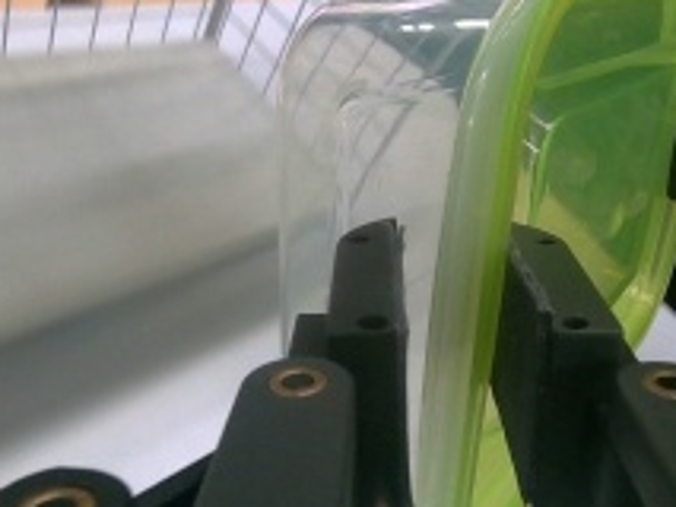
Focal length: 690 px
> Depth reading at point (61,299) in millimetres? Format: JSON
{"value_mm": 307}
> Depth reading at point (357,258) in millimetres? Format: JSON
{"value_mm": 102}
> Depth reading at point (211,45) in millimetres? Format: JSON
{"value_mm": 484}
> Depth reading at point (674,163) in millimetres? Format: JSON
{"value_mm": 192}
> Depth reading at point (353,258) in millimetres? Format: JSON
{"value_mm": 102}
